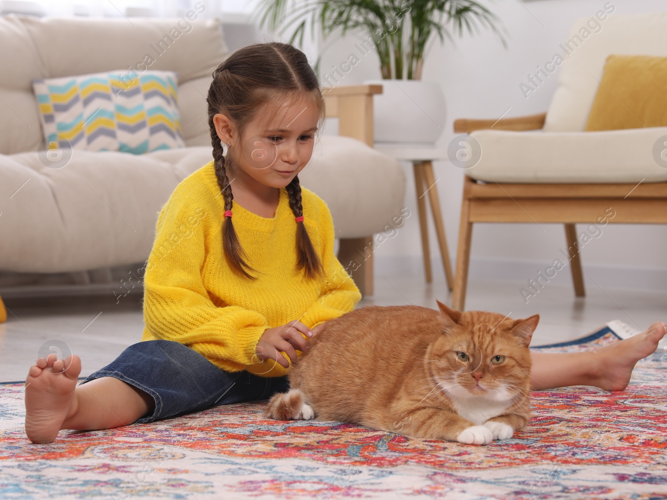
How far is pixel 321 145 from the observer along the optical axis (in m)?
2.85

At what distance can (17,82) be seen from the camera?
3114 mm

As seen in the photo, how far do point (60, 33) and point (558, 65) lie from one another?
2.07m

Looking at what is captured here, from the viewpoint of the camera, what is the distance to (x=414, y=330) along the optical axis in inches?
49.6

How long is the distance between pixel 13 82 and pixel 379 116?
4.53ft

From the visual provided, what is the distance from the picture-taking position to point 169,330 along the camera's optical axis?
133cm

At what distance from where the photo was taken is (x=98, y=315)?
2614 mm

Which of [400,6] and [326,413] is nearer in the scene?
[326,413]

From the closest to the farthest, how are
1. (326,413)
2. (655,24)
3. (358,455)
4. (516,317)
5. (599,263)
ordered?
(358,455) → (326,413) → (516,317) → (655,24) → (599,263)

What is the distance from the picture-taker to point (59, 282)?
3338mm

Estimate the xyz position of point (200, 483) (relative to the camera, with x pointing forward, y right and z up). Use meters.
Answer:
(0.91, -0.14, -0.25)

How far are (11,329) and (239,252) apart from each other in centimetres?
117

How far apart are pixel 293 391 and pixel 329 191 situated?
58.1 inches

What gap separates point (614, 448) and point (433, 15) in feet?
9.50

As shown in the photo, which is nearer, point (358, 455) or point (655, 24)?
point (358, 455)

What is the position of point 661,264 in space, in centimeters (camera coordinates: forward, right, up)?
(345, 133, -6)

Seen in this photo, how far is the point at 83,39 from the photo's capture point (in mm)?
3257

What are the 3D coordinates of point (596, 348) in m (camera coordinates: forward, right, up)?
(1.88, 0.58, -0.22)

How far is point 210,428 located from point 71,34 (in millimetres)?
2425

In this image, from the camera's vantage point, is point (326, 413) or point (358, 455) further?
point (326, 413)

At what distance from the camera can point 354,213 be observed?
9.22 ft

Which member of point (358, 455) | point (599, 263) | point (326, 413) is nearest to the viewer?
point (358, 455)

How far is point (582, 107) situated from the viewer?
3128 millimetres
